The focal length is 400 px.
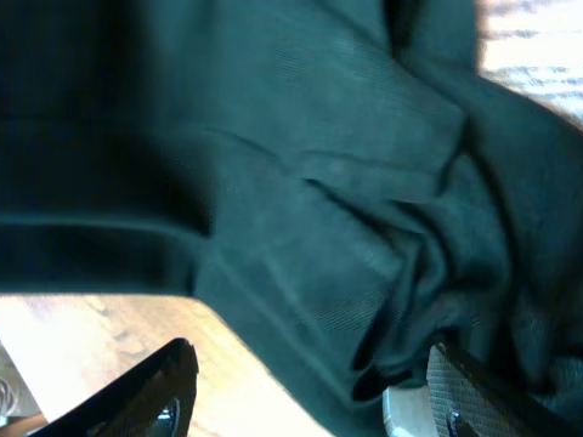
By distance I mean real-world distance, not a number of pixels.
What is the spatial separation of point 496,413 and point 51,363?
0.55m

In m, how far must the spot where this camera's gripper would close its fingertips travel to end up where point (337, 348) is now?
0.06

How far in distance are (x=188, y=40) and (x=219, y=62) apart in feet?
0.05

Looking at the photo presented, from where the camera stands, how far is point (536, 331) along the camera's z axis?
0.12m

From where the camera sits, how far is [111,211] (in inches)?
7.04

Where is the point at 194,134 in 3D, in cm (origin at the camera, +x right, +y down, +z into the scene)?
(-4.5, -4.0, 18.7)

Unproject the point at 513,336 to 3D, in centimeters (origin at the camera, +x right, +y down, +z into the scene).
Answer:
(7.2, 3.9, 12.4)

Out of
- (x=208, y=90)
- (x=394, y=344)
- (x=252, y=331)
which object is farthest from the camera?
(x=252, y=331)

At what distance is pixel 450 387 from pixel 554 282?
0.06 meters

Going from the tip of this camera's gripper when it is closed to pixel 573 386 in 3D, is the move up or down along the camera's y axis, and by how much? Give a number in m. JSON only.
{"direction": "down", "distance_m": 0.018}

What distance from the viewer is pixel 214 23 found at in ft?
0.54

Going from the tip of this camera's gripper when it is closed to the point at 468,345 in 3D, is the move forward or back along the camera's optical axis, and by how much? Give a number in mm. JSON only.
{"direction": "forward", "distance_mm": 31}

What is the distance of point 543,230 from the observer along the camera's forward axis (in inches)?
4.61

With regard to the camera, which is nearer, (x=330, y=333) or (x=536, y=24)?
(x=536, y=24)

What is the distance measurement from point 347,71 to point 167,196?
10.5 centimetres

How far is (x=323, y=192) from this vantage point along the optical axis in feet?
0.51

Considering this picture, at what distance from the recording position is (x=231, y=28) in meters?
0.16

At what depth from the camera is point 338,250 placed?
15.1 centimetres

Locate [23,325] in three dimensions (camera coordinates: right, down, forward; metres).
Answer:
(-0.365, 0.147, 0.553)

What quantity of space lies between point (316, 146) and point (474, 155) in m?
0.06

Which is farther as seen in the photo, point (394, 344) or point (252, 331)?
point (252, 331)

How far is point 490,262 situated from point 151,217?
146mm

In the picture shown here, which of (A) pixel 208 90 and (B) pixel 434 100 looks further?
(A) pixel 208 90

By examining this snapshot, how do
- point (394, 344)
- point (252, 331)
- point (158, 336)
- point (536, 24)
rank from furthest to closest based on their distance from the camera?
point (158, 336) > point (252, 331) > point (394, 344) > point (536, 24)

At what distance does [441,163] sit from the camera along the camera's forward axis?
0.415 ft

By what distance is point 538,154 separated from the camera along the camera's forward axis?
0.383 ft

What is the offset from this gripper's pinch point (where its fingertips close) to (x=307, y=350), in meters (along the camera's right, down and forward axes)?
(0.003, 0.022, 0.075)
